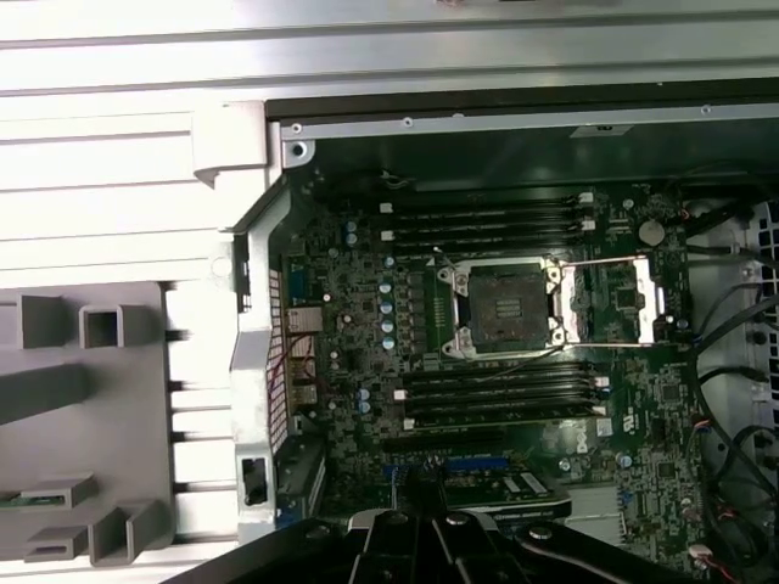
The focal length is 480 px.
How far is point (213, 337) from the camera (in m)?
0.38
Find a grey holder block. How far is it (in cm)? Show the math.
Location: (52, 544)
Edges: (54, 528), (57, 560)
Span in pixels = sqrt((57 - 54)^2 + (560 - 528)^2) = 32 px
Actual span: about 2.2 cm
Distance = focal length * actual span / span in pixels = 480 * 2.2 / 32 = 33.0 cm
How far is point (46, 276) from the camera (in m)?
0.38
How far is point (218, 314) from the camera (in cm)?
38.0
